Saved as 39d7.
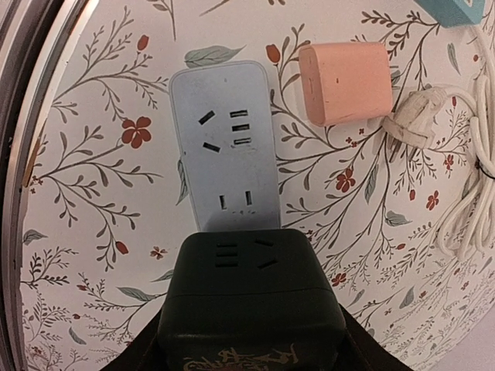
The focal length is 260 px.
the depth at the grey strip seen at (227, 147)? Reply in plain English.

It's roughly 4.7 inches from the lens.

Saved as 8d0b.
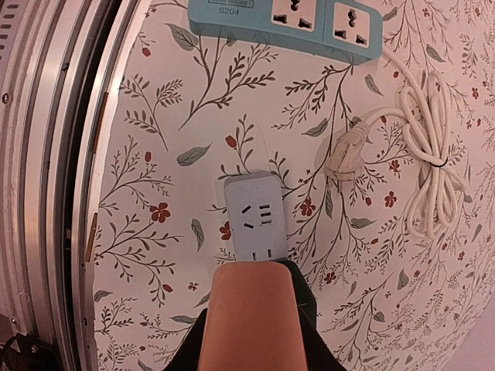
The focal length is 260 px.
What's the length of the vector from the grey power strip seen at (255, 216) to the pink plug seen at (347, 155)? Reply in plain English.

Just about 3.4 inches.

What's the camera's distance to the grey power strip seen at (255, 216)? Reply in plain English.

Maybe 8.0 inches.

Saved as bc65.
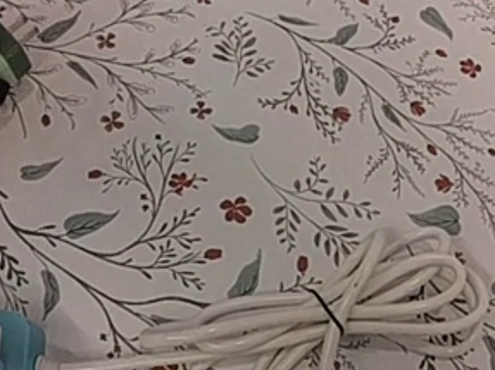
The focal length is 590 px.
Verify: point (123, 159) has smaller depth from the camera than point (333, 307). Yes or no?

no

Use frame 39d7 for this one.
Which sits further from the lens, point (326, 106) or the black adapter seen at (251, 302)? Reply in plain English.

It's point (326, 106).

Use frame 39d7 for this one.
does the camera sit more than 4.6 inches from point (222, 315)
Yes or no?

no

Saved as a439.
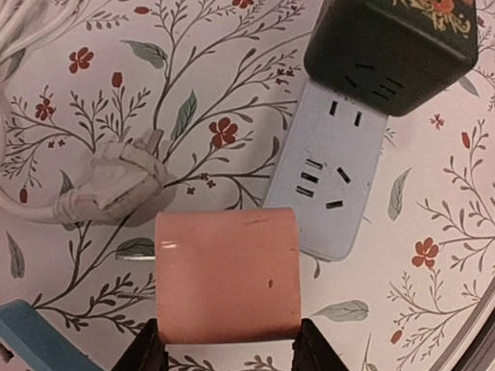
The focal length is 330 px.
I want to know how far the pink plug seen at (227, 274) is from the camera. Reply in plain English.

3.5 inches.

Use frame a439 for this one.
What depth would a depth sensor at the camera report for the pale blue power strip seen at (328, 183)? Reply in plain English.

About 5.4 inches from the camera.

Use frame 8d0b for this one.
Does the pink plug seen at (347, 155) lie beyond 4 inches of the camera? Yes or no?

yes

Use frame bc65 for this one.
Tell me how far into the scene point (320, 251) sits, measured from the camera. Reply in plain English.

Roughly 12.8 inches.

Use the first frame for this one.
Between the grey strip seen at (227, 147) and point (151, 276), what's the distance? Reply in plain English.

It's about 4.5 inches.

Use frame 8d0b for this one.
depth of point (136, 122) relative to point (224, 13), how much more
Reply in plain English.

About 1.5 inches further away.

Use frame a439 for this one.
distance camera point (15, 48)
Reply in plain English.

Around 6.0 inches.

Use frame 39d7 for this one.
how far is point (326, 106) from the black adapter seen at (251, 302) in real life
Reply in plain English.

Close to 3.6 inches.

